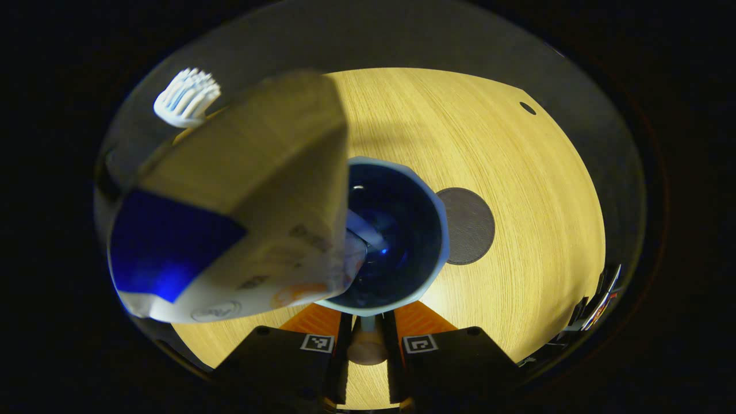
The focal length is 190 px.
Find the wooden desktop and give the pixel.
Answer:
(518,172)

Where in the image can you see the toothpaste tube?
(247,212)

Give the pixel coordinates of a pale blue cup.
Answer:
(397,236)

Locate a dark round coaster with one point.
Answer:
(468,225)

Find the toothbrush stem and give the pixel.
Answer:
(365, 226)

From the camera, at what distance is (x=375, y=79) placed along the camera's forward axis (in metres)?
0.31
